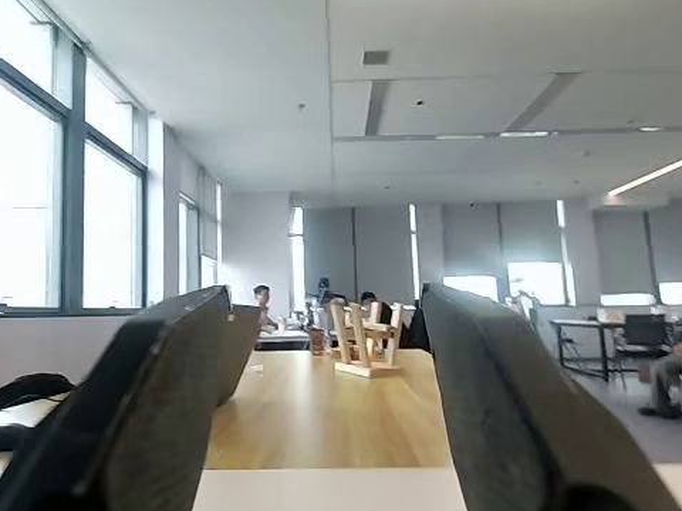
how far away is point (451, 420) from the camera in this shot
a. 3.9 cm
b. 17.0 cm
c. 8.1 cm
c.
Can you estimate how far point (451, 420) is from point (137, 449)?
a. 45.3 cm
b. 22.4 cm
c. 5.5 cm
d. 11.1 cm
c.
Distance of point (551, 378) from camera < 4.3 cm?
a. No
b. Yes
a.
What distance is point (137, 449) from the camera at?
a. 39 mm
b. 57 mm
b.
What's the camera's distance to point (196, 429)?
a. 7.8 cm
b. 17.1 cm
a.
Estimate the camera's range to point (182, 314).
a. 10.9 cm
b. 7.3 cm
b.
